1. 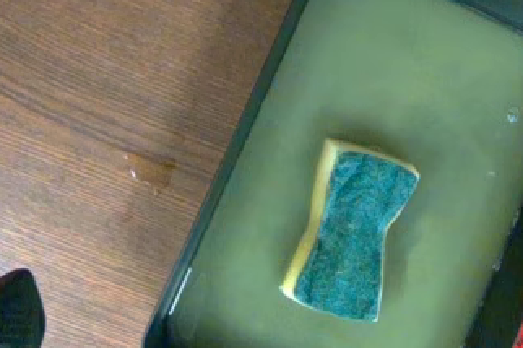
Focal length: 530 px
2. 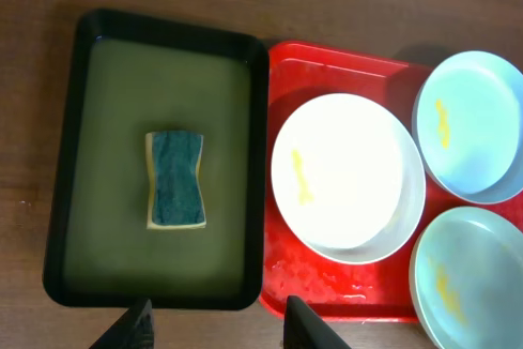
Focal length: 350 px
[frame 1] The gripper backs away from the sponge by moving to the left.
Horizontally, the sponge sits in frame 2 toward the left.
